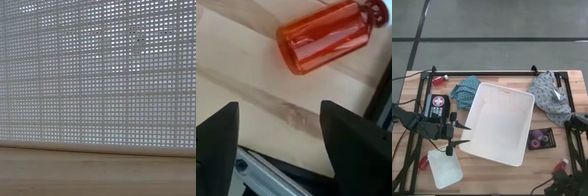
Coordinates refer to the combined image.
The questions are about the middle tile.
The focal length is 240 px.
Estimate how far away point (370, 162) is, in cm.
6.9
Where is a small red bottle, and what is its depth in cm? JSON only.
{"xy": [327, 36], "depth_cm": 19.1}
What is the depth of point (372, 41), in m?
0.224
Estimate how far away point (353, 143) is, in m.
0.078
